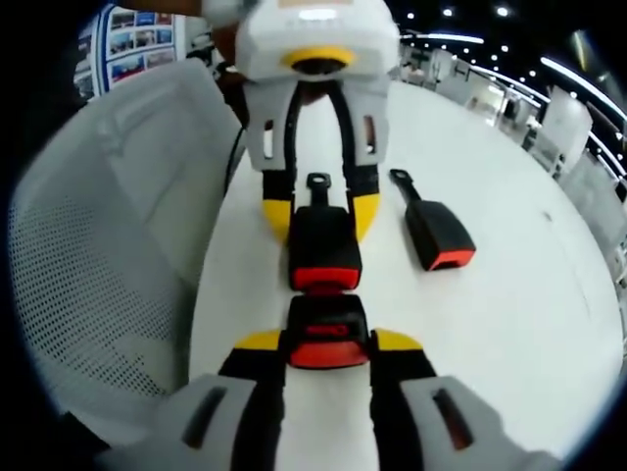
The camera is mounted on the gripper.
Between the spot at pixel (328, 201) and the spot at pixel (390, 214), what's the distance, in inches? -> 2.7 in
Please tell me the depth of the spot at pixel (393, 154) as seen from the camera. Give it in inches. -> 11.9 in
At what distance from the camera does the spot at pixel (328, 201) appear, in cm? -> 21.5 cm
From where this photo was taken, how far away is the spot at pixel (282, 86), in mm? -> 102 mm
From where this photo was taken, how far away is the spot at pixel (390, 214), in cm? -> 21.3 cm
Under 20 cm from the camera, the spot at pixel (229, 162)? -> no
